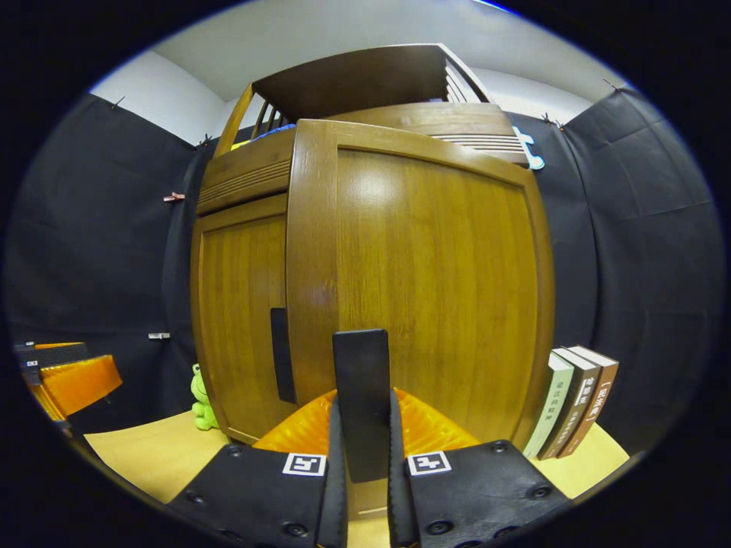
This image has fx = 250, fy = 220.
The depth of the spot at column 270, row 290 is 13 inches.
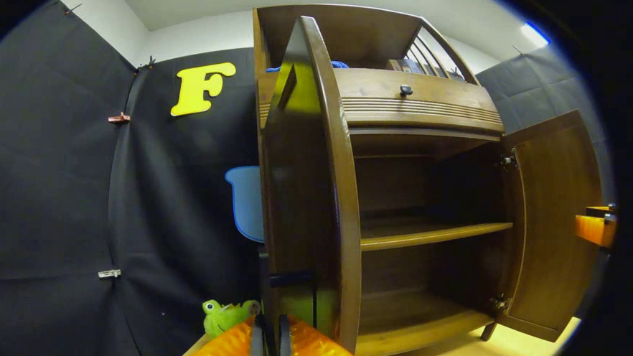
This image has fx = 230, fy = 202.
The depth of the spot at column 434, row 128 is 17 inches.
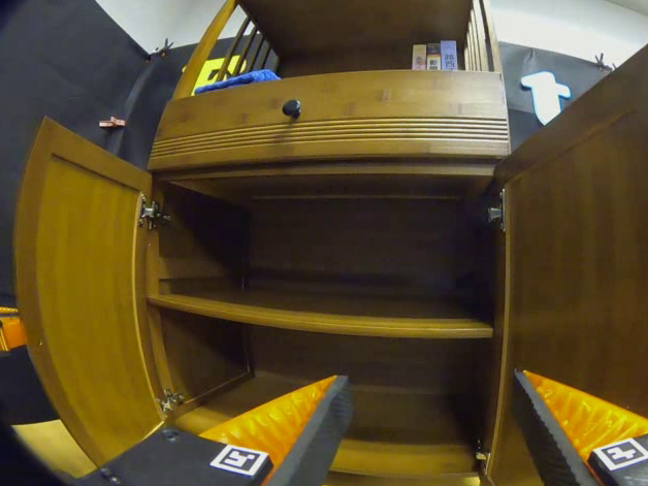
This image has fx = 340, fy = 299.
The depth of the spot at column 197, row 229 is 26 inches.
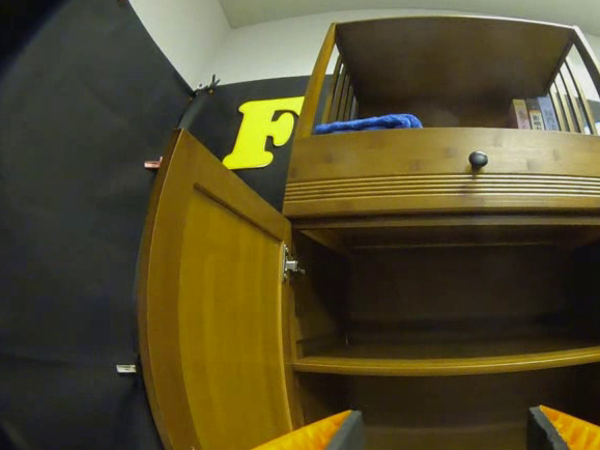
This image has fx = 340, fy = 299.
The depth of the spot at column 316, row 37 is 54 inches.
